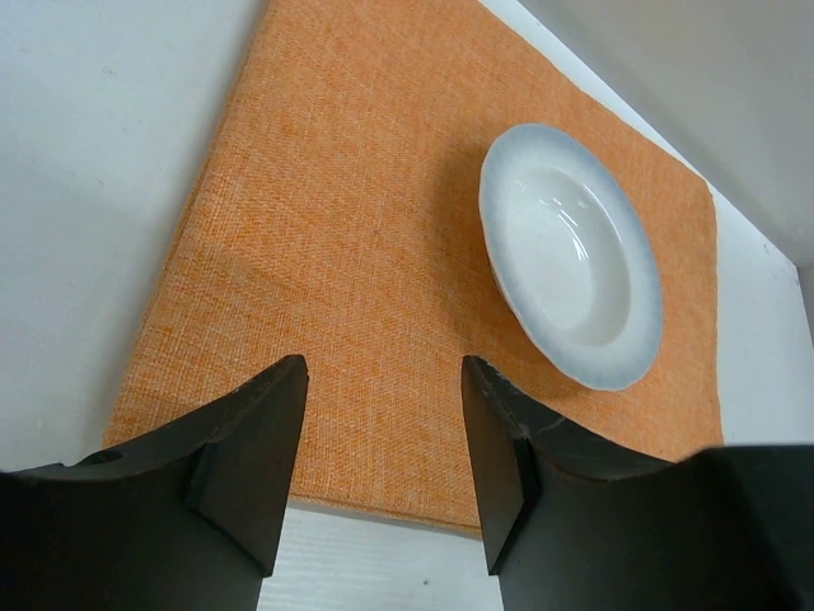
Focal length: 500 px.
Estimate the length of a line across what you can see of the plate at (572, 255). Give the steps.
Physical span ≈ 17.7 cm
Edges: (517, 126), (624, 388)
Span in pixels = √((624 - 517)² + (388 - 126)²) = 283 px
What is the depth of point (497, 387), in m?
0.115
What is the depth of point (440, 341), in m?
0.274
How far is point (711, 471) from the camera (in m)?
0.038
